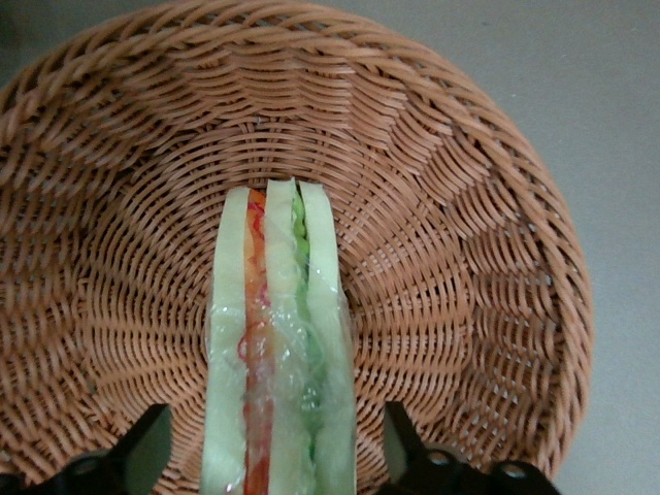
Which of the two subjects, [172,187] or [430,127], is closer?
[430,127]

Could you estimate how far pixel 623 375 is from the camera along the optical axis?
221mm

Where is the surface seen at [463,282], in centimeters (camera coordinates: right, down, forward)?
(6.7, 1.5, 20.5)

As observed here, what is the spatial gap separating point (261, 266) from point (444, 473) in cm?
10.2

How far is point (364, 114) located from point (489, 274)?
0.097 metres

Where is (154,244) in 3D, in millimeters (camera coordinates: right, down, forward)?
(-95, -4, 212)

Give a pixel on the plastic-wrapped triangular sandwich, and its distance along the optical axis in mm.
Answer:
[278, 350], 159 mm

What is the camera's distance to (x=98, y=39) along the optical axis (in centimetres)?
14.9

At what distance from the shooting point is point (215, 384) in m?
0.157

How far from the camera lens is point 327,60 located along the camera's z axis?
162mm

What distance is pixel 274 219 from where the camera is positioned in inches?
6.86

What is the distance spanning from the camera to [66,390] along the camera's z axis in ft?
0.676

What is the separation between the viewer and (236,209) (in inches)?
6.98

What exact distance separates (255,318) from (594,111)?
0.188 meters

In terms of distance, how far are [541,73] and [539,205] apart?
7.4 cm

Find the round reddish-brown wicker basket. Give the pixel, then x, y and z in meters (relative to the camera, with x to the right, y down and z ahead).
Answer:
[464, 258], at (0.066, 0.003, 0.202)

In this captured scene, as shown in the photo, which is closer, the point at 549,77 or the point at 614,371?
the point at 549,77

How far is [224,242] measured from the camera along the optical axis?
0.171m
